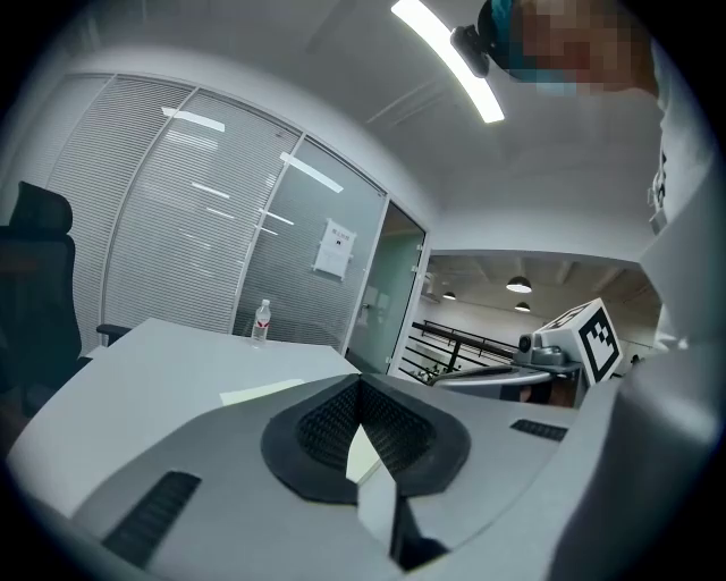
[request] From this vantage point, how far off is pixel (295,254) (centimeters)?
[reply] 134 centimetres, roughly.
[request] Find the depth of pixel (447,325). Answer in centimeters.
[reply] Close to 480 centimetres.
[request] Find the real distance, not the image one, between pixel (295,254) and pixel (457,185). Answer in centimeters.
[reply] The distance is about 272 centimetres.
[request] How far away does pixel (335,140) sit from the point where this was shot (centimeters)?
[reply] That's 135 centimetres.
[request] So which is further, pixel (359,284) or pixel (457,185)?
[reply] I'd go with pixel (457,185).
